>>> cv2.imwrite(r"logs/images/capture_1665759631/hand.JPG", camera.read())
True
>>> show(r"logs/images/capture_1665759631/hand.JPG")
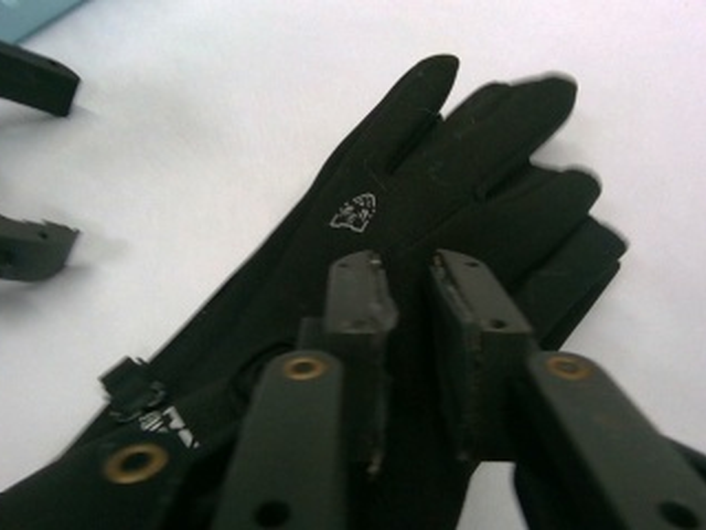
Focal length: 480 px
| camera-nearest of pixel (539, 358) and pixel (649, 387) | pixel (539, 358) |
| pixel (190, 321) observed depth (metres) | 0.15 |
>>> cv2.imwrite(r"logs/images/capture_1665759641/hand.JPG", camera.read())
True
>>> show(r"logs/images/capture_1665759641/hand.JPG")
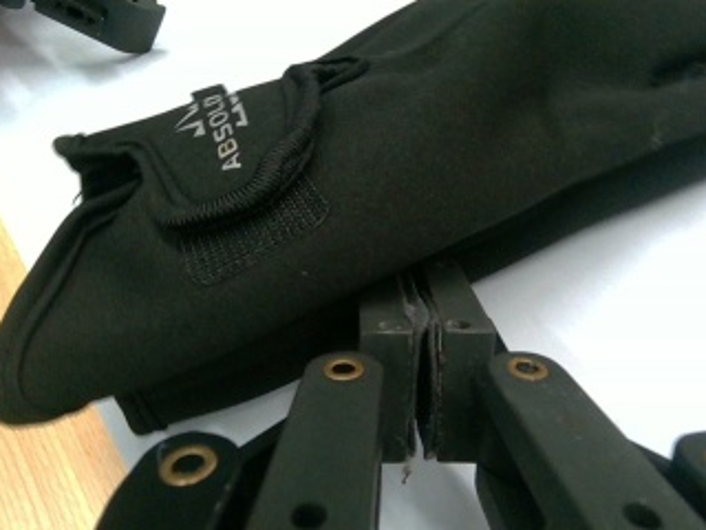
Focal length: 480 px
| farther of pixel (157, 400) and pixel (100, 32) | pixel (100, 32) |
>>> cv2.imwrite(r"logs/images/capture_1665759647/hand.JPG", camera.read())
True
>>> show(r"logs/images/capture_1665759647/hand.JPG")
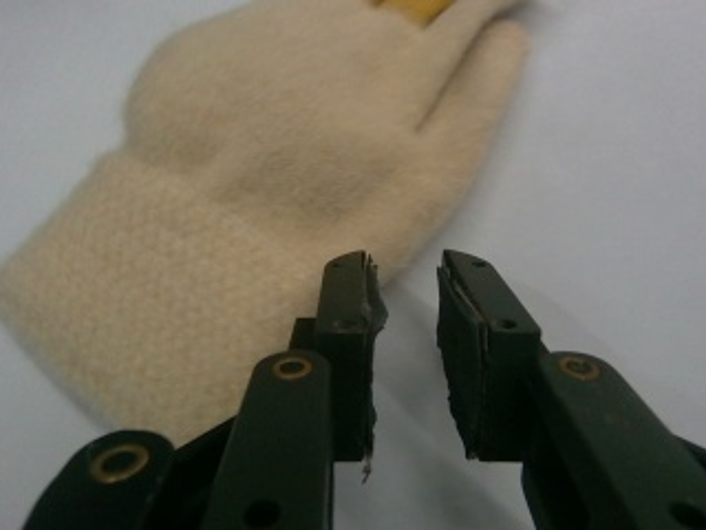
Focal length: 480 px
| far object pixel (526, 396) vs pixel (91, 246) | pixel (91, 246) |
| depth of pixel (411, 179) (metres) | 0.12 |
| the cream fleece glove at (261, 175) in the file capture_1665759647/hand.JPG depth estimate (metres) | 0.13 |
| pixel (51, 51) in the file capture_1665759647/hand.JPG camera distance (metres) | 0.18 |
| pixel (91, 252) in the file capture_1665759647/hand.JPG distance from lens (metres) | 0.12 |
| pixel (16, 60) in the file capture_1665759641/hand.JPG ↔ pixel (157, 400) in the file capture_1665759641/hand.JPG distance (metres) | 0.19 |
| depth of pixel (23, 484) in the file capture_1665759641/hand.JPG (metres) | 0.12 |
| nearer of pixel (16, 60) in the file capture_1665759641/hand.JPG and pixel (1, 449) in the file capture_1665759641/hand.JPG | pixel (1, 449) in the file capture_1665759641/hand.JPG |
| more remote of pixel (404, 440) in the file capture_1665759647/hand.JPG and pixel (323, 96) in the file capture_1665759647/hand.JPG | pixel (323, 96) in the file capture_1665759647/hand.JPG |
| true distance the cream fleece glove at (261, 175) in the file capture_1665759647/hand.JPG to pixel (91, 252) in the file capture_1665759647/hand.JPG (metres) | 0.05 |
